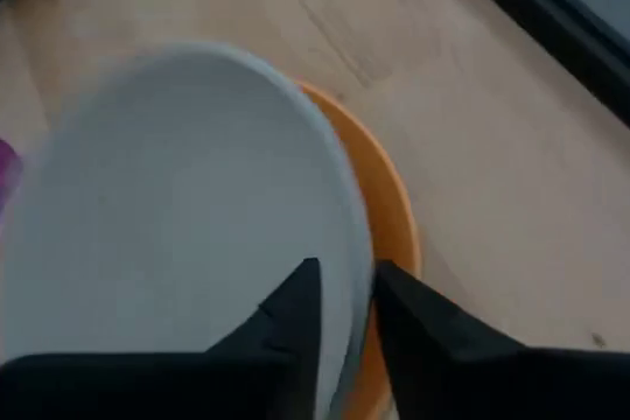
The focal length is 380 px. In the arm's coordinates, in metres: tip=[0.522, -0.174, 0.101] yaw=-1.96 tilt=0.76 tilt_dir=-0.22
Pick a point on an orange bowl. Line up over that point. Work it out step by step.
Orange bowl: at (392, 233)
Spot straight below the gripper: (353, 316)
Offset right in the picture ≈ 0.018 m
Offset up in the picture ≈ 0.022 m
Picture right, in the arm's axes = (cos(yaw), sin(yaw)) = (cos(-1.96), sin(-1.96)) = (-0.379, -0.925)
Picture up, in the arm's axes = (-sin(yaw), cos(yaw)) = (0.925, -0.379)
Move = offset right × picture right + offset up × picture up = 0.018 × (-0.379, -0.925) + 0.022 × (0.925, -0.379) = (0.014, -0.025) m
Target = tip + move = (0.522, -0.174) + (0.014, -0.025) = (0.536, -0.199) m
Length of the move = √(0.014² + (-0.025)²) = 0.029 m
Lined up before the move (within 0.02 m)? 0.029 ≥ 0.02, so no
